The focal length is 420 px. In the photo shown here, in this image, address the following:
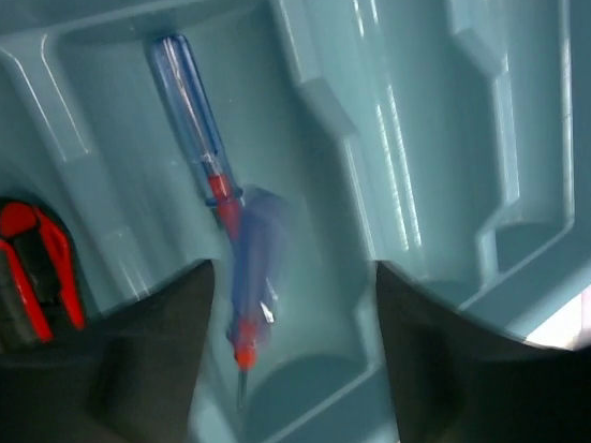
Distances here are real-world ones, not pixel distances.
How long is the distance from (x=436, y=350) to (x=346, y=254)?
0.178m

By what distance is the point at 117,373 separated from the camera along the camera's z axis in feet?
0.236

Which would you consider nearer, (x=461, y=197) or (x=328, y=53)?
(x=328, y=53)

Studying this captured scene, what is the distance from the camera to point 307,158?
0.777ft

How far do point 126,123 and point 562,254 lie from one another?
14.03 inches

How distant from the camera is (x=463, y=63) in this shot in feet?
0.877

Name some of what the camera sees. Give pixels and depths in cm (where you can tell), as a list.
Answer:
- blurred screwdriver [252,269]
- tray [522,239]: 37.5 cm
- red tools [18,269]: 18.2 cm
- sharp blue screwdriver [190,99]: 23.4 cm

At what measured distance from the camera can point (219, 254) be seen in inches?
10.54

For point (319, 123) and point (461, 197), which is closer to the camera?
point (319, 123)

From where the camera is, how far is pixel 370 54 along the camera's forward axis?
286 millimetres

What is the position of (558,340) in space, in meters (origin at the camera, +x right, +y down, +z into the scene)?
(0.330, 0.150, 0.510)

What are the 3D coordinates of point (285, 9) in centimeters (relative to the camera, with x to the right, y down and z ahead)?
(-0.5, -10.6, 20.9)

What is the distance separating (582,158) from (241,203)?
0.290 metres

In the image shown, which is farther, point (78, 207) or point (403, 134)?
point (403, 134)

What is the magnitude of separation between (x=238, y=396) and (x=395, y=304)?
224mm

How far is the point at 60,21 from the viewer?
0.547 feet

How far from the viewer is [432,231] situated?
332 mm

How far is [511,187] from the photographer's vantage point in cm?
28.4
